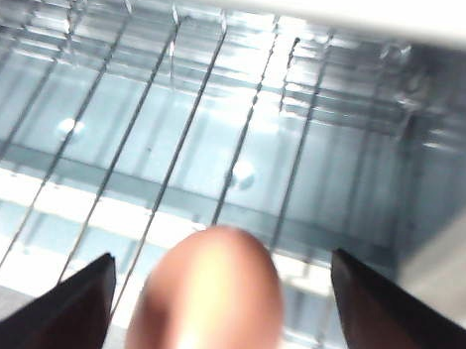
The estimated depth of the egg seen at <205, 318> from the camera is 4 inches.
